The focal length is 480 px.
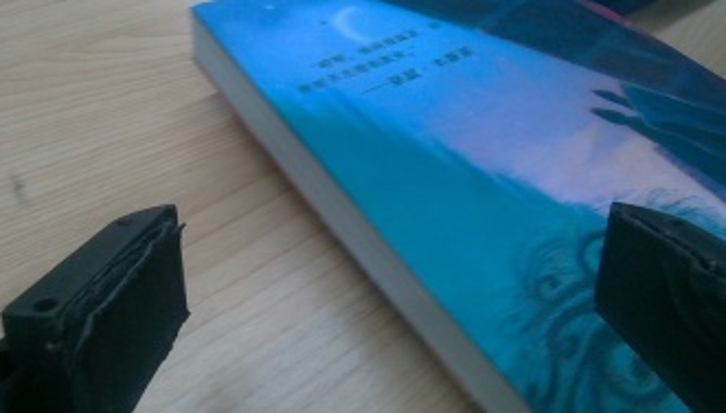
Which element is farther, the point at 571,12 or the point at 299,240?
the point at 571,12

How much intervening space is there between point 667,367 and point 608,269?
19 millimetres

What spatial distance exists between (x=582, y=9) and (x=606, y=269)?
0.16 meters

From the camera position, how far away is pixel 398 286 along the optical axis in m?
0.13

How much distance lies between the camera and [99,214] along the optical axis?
0.516 feet

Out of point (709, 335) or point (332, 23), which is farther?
point (332, 23)

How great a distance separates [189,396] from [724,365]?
120 mm

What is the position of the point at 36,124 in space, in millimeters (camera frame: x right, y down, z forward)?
(-125, -32, 174)

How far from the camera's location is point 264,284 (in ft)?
0.50

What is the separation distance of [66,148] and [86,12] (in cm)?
8.7

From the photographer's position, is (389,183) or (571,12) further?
(571,12)

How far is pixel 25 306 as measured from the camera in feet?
0.18

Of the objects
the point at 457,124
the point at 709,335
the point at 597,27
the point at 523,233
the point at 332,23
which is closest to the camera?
the point at 709,335

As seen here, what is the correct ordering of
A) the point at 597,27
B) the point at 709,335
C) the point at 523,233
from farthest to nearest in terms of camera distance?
the point at 597,27 → the point at 523,233 → the point at 709,335

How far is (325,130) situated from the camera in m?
0.14

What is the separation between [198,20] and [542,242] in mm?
136

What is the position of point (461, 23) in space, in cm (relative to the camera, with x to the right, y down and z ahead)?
(3.9, -7.2, 18.7)

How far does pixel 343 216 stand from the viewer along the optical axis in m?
0.14

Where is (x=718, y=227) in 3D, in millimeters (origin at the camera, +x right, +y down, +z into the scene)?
(103, 6, 142)

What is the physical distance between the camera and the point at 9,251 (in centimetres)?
14.5

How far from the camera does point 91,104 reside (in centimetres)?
18.4

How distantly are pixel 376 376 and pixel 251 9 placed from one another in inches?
5.25

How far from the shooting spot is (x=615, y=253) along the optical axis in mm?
88
